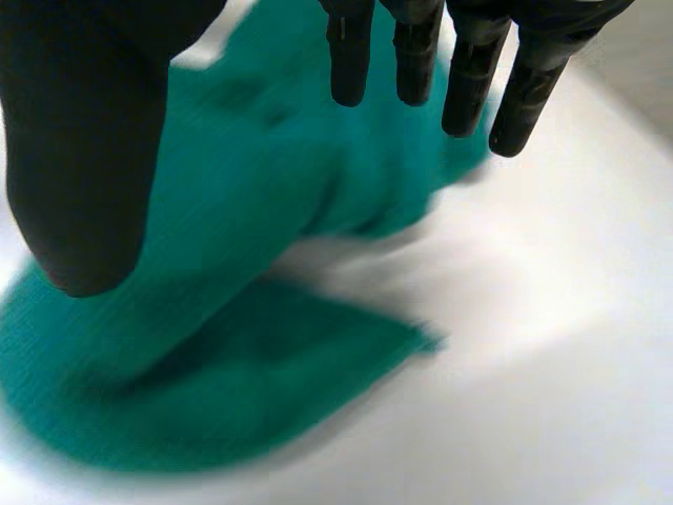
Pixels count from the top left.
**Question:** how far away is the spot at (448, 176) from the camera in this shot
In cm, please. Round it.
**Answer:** 40 cm

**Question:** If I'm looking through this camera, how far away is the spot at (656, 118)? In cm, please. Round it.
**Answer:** 58 cm

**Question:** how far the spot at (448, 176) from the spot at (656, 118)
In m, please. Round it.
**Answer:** 0.40 m

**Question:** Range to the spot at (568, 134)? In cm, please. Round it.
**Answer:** 51 cm

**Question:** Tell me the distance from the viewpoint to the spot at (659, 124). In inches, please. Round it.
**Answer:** 23 in

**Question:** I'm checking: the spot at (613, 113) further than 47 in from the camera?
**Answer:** No

